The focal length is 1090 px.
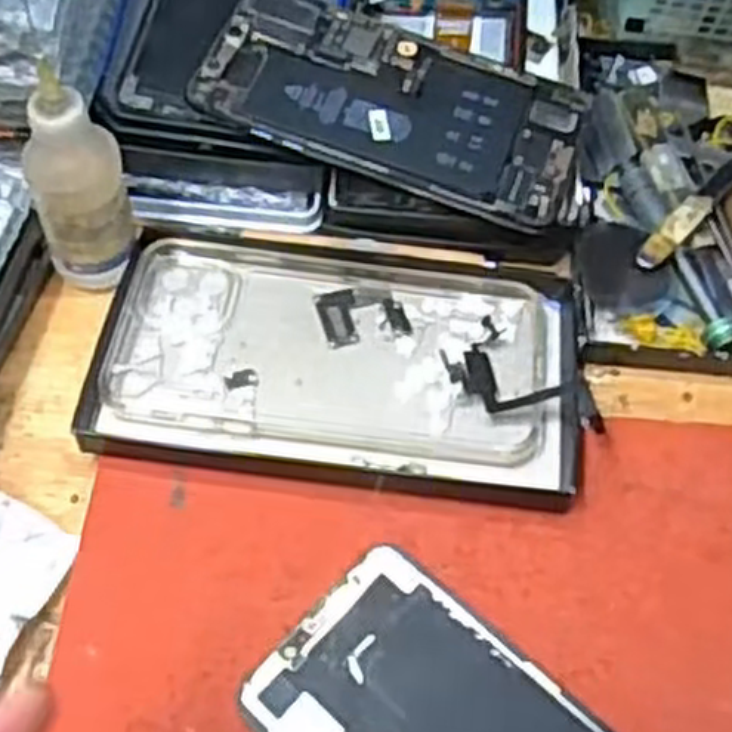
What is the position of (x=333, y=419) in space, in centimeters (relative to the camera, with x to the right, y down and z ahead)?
(-1.2, 1.9, 40.4)

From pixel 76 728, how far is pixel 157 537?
0.209 ft

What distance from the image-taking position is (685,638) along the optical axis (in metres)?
0.369

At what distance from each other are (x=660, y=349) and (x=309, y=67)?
18.0 centimetres

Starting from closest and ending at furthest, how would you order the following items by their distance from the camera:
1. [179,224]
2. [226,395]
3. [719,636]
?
[719,636], [226,395], [179,224]

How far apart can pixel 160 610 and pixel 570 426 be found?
15.8 centimetres

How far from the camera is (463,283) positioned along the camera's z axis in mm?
439

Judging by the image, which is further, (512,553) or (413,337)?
(413,337)

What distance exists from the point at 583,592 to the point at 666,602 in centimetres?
2.8

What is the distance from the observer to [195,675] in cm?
35.9

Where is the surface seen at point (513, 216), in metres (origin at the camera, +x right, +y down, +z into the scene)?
(0.057, -0.058, 0.418)

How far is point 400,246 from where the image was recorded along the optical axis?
0.433m

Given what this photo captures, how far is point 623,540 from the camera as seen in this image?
386 mm

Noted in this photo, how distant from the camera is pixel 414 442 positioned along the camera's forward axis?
15.76 inches

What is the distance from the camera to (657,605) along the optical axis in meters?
0.374

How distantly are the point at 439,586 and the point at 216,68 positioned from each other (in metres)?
0.220

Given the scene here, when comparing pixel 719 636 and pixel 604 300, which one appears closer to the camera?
pixel 719 636

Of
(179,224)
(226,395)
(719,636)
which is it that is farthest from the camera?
(179,224)

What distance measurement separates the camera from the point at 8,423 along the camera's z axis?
1.345ft

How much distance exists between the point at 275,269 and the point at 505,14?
157 mm

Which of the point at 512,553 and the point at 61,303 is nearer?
the point at 512,553

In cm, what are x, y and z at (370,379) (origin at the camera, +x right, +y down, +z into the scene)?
(0.2, 0.5, 41.5)

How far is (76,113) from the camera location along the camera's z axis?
1.219 ft
